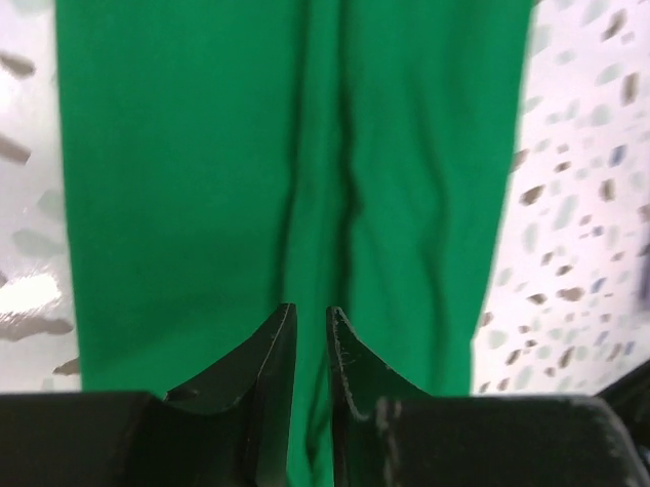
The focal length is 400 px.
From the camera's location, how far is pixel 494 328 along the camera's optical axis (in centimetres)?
27.8

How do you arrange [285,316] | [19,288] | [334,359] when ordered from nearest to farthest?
[334,359], [285,316], [19,288]

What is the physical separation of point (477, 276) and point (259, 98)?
16.4 centimetres

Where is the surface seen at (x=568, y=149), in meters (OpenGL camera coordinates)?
(0.163, 0.063, -0.263)

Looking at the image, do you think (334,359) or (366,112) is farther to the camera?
(366,112)

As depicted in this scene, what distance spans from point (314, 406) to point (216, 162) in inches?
5.27

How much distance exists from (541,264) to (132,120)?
0.270 m

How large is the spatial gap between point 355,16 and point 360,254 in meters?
0.109

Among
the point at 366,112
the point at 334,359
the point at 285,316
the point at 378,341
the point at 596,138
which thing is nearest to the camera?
the point at 334,359

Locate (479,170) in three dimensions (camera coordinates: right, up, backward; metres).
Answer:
(0.087, 0.041, -0.224)

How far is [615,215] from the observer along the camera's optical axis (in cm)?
30.5

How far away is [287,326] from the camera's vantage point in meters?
0.120

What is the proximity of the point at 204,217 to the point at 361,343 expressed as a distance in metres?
0.097

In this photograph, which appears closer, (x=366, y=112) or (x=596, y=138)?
(x=366, y=112)

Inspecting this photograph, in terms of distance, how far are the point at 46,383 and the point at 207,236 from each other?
9.0 cm

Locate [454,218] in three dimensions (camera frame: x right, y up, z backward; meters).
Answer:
(0.074, 0.014, -0.226)

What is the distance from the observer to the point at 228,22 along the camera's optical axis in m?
0.155

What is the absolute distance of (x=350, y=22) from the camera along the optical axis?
0.172 metres

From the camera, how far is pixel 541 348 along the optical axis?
1.012 ft

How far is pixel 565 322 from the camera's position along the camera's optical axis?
1.027 ft

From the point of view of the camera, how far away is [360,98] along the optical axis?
183mm

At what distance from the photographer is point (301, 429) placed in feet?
0.689

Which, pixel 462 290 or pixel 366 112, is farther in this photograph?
pixel 462 290
